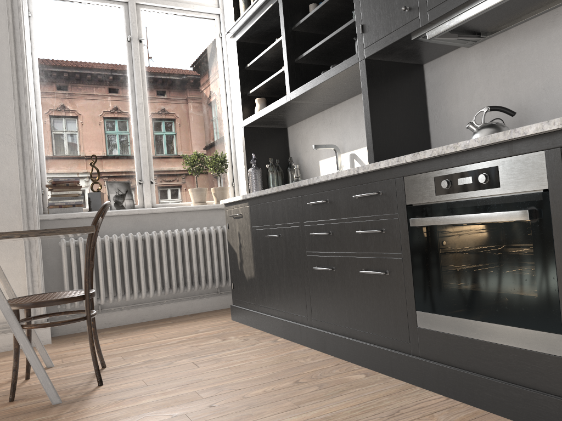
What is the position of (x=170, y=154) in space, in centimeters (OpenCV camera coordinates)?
(-103, -56, 455)

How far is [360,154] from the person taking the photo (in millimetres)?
3250

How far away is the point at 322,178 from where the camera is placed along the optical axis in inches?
98.7

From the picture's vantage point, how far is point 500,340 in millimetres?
1651

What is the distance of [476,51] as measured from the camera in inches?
93.8

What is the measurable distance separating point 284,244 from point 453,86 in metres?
1.30

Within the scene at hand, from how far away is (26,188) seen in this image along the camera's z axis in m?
3.51

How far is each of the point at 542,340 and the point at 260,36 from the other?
314 centimetres

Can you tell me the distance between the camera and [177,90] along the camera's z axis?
4.61 meters

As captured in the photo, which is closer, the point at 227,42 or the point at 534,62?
the point at 534,62

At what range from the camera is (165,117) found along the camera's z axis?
4.54 metres

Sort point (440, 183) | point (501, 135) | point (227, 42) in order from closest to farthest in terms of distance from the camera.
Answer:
point (501, 135), point (440, 183), point (227, 42)

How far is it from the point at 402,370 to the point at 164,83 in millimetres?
3509

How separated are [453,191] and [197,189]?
2.95 metres

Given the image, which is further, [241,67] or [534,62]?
[241,67]

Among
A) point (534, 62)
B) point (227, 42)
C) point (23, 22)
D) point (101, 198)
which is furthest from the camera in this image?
point (227, 42)

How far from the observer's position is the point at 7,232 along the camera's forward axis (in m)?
1.99

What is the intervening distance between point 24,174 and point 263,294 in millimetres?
1927

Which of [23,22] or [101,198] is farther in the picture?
[101,198]

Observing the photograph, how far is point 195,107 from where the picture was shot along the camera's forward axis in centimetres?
468

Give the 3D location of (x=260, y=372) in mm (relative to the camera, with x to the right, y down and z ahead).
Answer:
(-101, 774, 2385)

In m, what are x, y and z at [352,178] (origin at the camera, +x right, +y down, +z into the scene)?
(0.34, -0.17, 2.33)

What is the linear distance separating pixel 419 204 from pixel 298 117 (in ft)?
6.40
